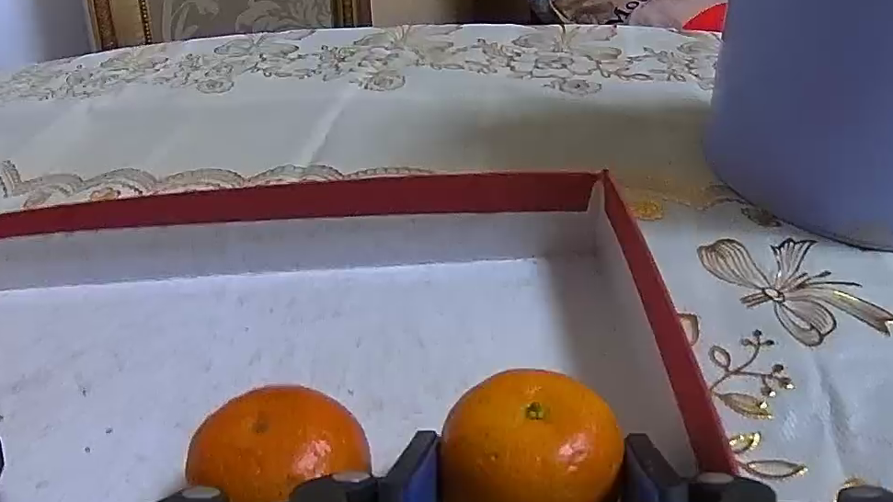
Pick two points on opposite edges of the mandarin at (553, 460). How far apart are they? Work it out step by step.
True size ≈ 3.6 cm
Opposite edges: (440, 460), (623, 460)
Size in pixels = 623 - 440 = 183 px
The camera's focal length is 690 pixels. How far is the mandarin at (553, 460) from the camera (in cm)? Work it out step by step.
Distance = focal length × true size / size in pixels = 690 × 3.6 / 183 = 13.6 cm
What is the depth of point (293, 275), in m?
0.243
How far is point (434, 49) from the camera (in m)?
0.471
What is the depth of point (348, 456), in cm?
14.6
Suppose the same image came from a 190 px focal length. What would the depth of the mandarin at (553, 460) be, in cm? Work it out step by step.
Distance = focal length × true size / size in pixels = 190 × 3.6 / 183 = 3.7 cm
